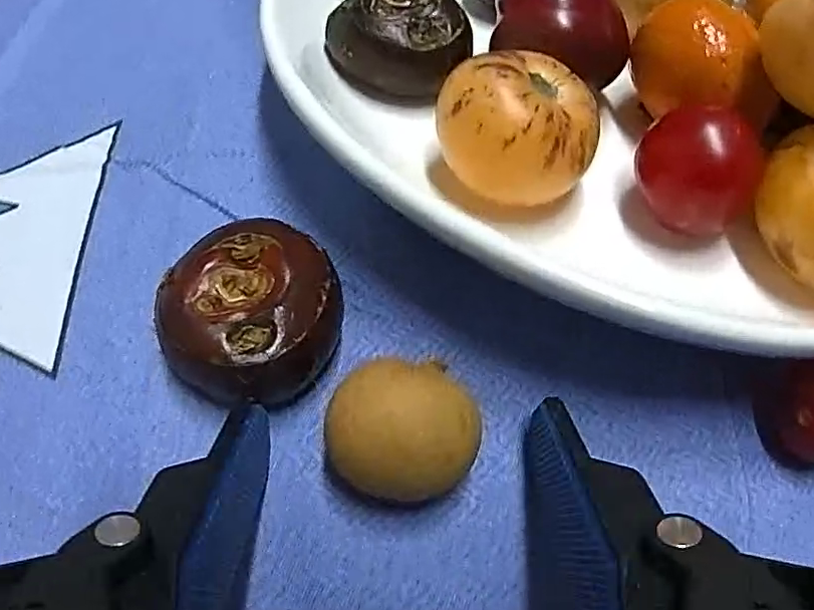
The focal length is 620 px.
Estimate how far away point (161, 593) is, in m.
0.06
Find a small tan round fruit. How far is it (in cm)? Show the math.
Position in the image: (402, 429)
Endpoints: (322, 431), (483, 431)
Size in the image = 483 - 322 = 161 px
Physical size ≈ 2.9 cm
Distance = focal length * physical size / size in the image = 620 * 2.9 / 161 = 11.2 cm
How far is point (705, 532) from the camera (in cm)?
7.3
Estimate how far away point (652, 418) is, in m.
0.13
